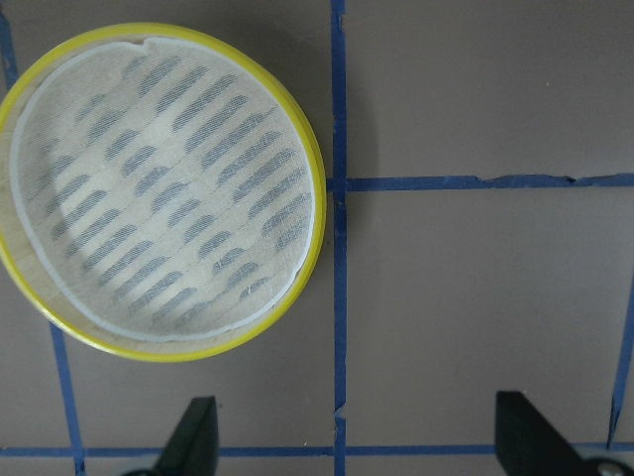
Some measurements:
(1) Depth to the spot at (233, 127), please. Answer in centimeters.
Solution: Estimated at 31.6cm.
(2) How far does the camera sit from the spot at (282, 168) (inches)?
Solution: Around 12.6in.
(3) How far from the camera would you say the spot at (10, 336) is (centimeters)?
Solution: Roughly 38.7cm.
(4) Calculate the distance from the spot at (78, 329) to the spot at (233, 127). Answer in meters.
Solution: Roughly 0.177m.
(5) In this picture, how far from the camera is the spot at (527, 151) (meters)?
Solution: It's 0.342m away.
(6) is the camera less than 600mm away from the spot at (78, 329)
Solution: Yep
